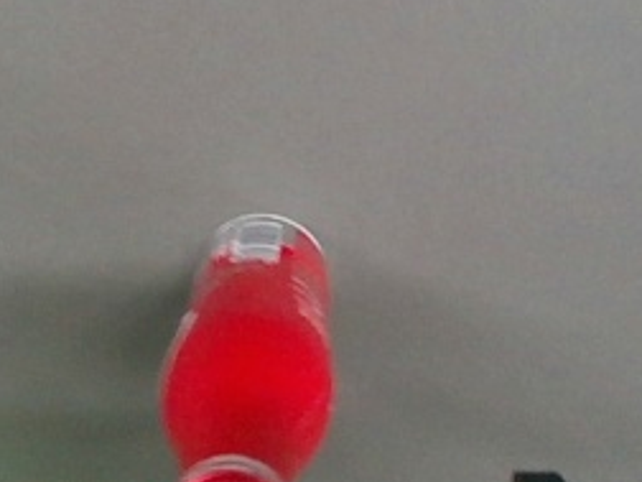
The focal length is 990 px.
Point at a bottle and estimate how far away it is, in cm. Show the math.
Pixel: (250, 358)
Endpoints: (164, 409), (329, 409)
Size in pixels = 329 - 164 = 165 px
Actual size ~ 4.7 cm
Depth = focal length * actual size / size in pixels = 990 * 4.7 / 165 = 28.2 cm
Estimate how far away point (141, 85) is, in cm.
38.3
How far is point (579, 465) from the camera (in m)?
0.420
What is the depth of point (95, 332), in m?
0.411
